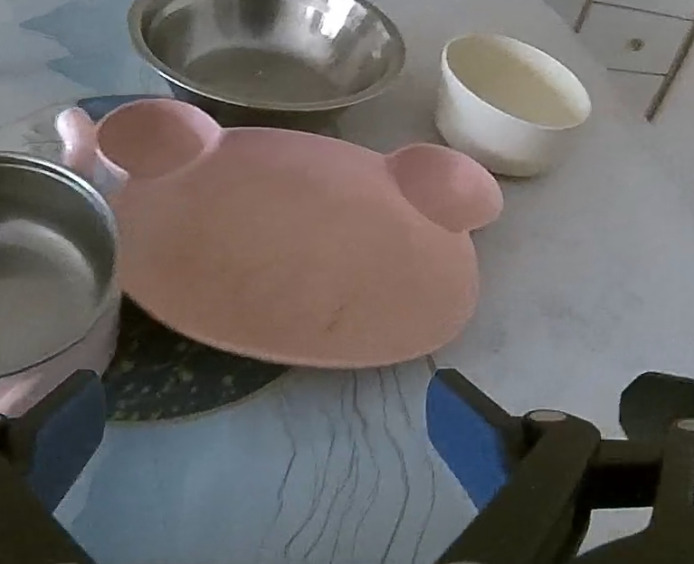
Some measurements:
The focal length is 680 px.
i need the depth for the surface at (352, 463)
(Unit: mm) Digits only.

313

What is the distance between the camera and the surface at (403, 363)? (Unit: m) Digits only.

0.356

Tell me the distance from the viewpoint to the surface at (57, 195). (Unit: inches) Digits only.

11.5

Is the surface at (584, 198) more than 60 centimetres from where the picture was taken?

no

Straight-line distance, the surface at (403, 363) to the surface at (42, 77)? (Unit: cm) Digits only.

32.2

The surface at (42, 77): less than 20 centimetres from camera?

no

